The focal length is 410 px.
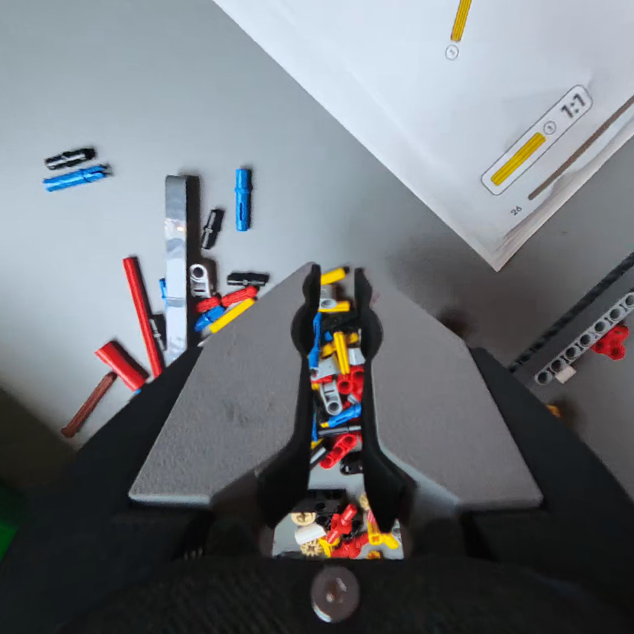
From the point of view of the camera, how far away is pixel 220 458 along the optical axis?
72mm

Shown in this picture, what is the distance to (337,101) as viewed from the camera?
0.502 ft

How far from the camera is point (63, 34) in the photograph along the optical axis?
151mm

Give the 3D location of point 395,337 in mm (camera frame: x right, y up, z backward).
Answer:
(20, -5, -98)

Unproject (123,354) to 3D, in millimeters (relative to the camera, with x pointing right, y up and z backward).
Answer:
(-87, -17, -193)

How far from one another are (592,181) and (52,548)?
0.199 metres

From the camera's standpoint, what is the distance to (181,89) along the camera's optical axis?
155 millimetres

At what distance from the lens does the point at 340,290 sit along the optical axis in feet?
0.585

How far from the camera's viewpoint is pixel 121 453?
7.4 cm

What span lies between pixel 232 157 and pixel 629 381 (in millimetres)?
206

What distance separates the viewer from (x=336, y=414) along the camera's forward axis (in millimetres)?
189

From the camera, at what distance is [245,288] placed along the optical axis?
0.177 metres

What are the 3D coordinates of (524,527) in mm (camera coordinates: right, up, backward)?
(31, -31, -60)

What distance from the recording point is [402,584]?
0.051 m
